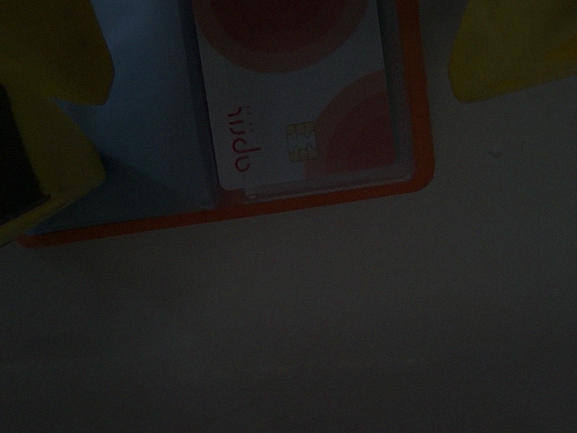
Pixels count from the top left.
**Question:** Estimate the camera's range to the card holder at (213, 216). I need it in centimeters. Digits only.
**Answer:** 12.4

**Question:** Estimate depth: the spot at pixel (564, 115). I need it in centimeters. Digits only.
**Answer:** 11.9

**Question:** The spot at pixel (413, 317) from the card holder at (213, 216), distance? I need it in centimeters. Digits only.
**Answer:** 7.9

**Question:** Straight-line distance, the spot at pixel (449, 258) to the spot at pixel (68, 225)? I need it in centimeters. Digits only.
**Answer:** 13.4

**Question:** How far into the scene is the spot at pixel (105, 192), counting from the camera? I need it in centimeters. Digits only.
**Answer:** 12.1

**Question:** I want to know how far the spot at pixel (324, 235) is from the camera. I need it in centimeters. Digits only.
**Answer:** 12.4

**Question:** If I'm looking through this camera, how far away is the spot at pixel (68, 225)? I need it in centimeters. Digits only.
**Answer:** 12.4

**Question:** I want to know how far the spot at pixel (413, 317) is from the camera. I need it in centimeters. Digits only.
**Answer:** 12.6

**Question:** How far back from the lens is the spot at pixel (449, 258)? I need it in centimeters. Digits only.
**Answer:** 12.4

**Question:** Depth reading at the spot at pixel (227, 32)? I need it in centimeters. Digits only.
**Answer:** 11.4

